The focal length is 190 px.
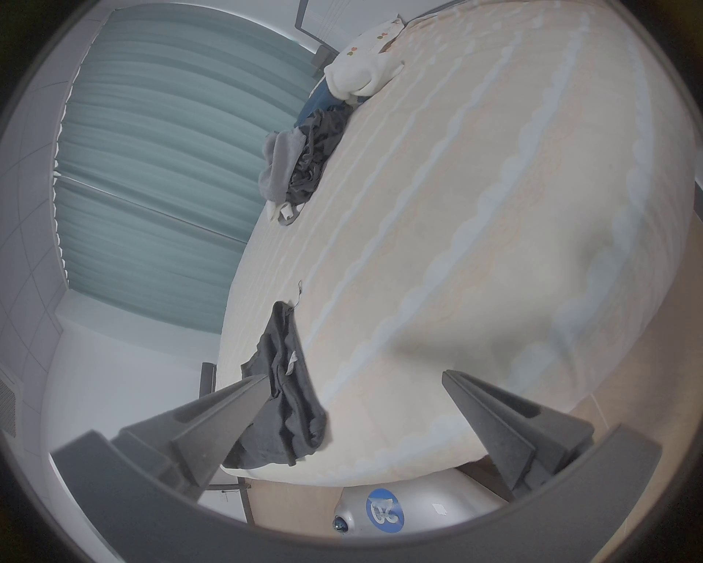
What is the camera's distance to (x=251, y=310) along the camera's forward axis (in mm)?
540

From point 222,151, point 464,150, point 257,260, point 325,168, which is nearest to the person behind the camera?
point 464,150

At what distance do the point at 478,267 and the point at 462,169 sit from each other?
80 millimetres

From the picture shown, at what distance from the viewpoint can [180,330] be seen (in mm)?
2028

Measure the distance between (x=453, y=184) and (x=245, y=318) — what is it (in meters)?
0.667

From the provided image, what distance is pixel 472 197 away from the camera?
0.110 meters

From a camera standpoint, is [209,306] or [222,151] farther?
[209,306]

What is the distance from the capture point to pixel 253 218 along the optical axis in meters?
1.585

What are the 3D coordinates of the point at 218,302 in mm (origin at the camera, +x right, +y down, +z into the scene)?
(-1648, 254, 2056)

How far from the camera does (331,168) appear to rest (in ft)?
1.139

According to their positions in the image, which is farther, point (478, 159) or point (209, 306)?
point (209, 306)

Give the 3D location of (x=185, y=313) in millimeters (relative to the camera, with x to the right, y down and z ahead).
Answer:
(-2144, 407, 1953)

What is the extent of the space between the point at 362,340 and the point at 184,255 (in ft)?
7.259

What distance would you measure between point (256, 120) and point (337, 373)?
172.3 centimetres

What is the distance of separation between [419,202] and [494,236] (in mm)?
72

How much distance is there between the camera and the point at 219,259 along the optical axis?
1716 mm

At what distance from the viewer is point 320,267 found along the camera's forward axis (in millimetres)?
252

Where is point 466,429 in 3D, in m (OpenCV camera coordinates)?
(0.064, 0.081, 0.079)

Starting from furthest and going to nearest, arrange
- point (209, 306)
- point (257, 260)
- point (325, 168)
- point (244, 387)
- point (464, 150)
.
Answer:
1. point (209, 306)
2. point (257, 260)
3. point (325, 168)
4. point (464, 150)
5. point (244, 387)

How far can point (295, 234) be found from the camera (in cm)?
38.7

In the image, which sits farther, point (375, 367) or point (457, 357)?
point (375, 367)

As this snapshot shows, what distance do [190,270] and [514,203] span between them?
94.41 inches

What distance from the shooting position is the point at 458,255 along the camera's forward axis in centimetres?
11.0
